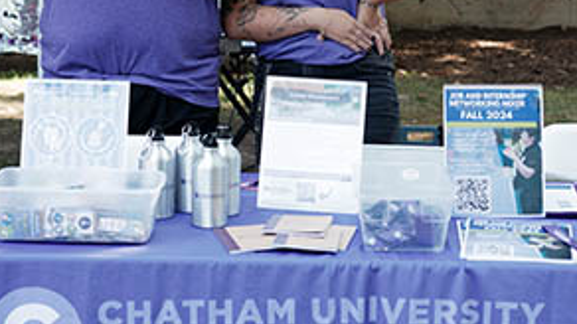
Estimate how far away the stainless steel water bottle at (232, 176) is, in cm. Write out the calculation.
Opposite edges: (225, 126), (239, 214)
Physical size ≈ 20.1 cm
Apparent size = √((239 − 225)² + (214 − 126)²) = 89 px
Focal length ≈ 1100 px
Distance from the camera = focal length × physical size / apparent size = 1100 × 20.1 / 89 = 248.4 cm
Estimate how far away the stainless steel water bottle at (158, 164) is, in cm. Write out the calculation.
Opposite edges: (157, 128), (157, 219)
Physical size ≈ 20.3 cm
Apparent size = 219 − 128 = 91 px
Distance from the camera = focal length × physical size / apparent size = 1100 × 20.3 / 91 = 245.4 cm
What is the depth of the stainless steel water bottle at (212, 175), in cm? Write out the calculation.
Opposite edges: (210, 134), (209, 229)
Physical size ≈ 20.9 cm
Apparent size = √((210 − 209)² + (229 − 134)²) = 95 px
Distance from the camera = focal length × physical size / apparent size = 1100 × 20.9 / 95 = 242.0 cm
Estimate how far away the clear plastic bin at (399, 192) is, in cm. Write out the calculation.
Opposite edges: (403, 144), (403, 252)
Physical size ≈ 22.6 cm
Apparent size = 252 − 144 = 108 px
Distance from the camera = focal length × physical size / apparent size = 1100 × 22.6 / 108 = 230.2 cm
